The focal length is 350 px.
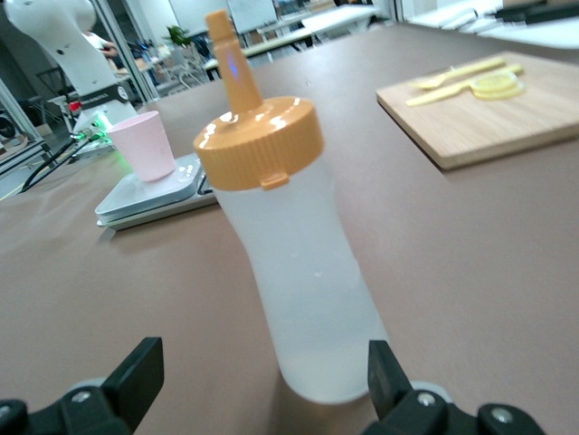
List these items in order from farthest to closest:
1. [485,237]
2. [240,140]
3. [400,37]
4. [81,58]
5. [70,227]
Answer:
1. [400,37]
2. [81,58]
3. [70,227]
4. [485,237]
5. [240,140]

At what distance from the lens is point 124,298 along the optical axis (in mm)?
345

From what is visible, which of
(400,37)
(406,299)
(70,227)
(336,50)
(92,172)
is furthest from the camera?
(336,50)

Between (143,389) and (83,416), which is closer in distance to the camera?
(83,416)

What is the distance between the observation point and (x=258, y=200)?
133 millimetres

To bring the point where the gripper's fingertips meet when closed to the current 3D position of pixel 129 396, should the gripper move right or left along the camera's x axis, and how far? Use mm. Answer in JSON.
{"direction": "left", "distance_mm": 45}

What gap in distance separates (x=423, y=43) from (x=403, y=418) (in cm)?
107.1

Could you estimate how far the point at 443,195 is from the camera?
1.104 feet

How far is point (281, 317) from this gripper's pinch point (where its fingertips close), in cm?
1.5

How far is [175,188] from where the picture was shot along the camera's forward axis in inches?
18.05

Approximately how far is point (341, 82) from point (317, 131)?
0.785 m

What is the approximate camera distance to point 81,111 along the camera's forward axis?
956 millimetres

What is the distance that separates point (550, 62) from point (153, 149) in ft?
1.928

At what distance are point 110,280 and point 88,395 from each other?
309 millimetres

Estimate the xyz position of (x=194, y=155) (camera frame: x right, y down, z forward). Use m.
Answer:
(-0.156, -0.102, 0.563)

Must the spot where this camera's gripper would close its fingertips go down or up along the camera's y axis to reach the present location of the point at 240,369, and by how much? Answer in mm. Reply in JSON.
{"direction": "down", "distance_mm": 41}

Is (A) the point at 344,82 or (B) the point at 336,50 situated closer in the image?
(A) the point at 344,82

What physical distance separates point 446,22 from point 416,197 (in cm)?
109.5

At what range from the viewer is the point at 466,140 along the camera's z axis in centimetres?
38.7

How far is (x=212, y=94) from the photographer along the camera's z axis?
1261mm

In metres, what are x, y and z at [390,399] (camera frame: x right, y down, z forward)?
(0.033, 0.060, 0.115)

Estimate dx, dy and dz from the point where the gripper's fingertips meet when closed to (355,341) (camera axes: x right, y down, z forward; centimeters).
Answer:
(4.3, 0.1, 1.1)

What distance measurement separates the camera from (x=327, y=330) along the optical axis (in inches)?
6.59

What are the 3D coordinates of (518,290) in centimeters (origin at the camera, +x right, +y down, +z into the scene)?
(14.6, 4.6, 22.3)

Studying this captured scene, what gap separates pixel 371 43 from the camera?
1.189m

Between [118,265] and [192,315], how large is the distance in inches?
6.42

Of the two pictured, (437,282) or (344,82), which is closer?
(437,282)
